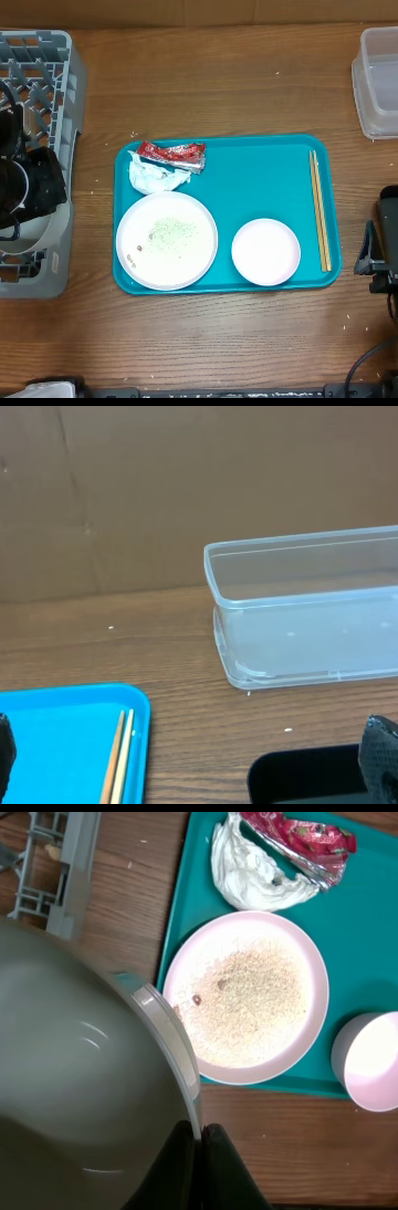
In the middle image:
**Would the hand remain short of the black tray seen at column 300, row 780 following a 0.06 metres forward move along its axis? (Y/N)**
Y

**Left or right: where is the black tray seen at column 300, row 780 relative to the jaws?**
Pretty sure it's right.

